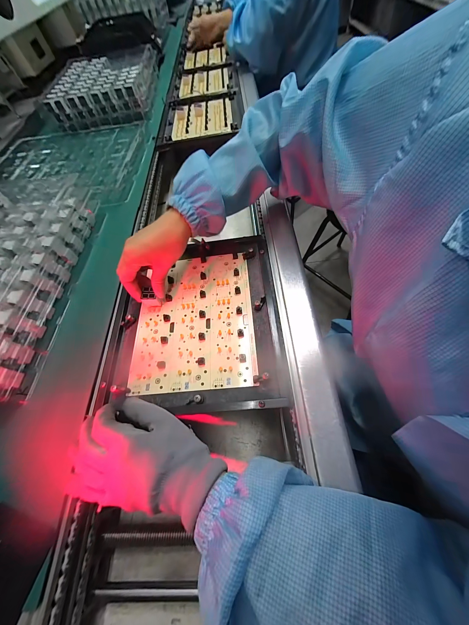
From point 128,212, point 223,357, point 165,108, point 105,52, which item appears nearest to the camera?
point 223,357

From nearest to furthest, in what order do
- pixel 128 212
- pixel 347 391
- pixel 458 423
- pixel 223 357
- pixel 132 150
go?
pixel 458 423 → pixel 223 357 → pixel 347 391 → pixel 128 212 → pixel 132 150

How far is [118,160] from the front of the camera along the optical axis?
53.4 centimetres

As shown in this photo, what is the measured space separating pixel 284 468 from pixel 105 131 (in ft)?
2.707

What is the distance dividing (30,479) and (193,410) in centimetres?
18.6

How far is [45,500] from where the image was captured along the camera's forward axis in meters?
0.230

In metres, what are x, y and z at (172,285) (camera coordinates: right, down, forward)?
(-0.100, -0.043, 0.363)

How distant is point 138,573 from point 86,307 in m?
0.368

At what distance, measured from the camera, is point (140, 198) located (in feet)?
1.596

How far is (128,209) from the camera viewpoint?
1.536 feet

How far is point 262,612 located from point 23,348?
37.2cm

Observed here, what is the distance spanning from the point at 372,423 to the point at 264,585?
0.861 feet

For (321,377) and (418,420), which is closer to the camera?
(418,420)

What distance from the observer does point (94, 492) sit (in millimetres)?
216

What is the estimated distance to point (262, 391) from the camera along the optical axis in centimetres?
26.3

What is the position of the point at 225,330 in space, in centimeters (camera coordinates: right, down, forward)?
(-1.2, 2.5, 31.1)

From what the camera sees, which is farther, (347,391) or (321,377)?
(347,391)

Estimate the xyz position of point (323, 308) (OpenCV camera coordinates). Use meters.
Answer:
(0.431, -0.020, 1.089)

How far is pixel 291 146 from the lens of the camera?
0.269 meters

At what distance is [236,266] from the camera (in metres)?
0.366

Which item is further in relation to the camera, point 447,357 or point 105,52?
point 105,52

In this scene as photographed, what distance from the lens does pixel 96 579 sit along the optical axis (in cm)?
25.9

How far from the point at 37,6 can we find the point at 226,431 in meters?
1.201
